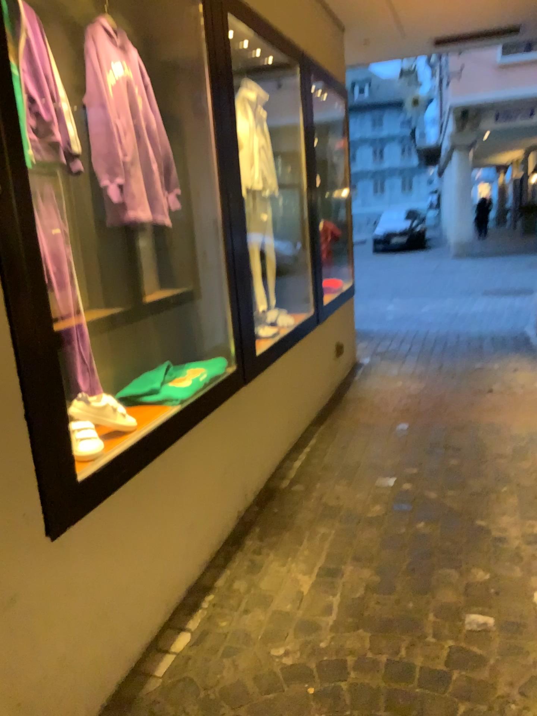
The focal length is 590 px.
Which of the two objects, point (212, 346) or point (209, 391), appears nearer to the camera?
point (209, 391)

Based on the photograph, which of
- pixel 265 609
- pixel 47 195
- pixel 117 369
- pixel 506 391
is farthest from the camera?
pixel 506 391

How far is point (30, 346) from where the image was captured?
1340mm

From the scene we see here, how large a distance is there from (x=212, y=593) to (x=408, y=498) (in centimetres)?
104

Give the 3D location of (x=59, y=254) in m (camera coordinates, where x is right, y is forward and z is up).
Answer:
(-0.60, 1.71, 0.28)

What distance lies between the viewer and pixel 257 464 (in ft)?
9.43

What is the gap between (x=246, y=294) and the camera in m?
2.62

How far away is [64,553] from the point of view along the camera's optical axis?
1459 mm

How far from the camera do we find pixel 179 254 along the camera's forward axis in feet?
8.14

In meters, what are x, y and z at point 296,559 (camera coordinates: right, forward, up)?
(0.11, 2.30, -0.81)

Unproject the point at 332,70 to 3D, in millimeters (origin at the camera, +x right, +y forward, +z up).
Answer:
(481, 4359, 2058)

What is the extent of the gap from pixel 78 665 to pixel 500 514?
1765 mm

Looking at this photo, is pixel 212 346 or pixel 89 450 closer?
pixel 89 450

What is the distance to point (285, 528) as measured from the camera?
2557mm

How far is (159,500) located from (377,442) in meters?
1.86

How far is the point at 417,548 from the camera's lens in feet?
7.58

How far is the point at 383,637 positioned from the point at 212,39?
2235mm

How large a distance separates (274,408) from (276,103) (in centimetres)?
171

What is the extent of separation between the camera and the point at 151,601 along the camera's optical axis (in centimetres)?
188

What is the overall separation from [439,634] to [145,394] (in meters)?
1.25

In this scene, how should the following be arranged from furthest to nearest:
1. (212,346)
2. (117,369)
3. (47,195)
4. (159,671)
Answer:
(212,346) → (117,369) → (159,671) → (47,195)

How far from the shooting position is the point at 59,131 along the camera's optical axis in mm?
1762

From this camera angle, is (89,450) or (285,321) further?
(285,321)
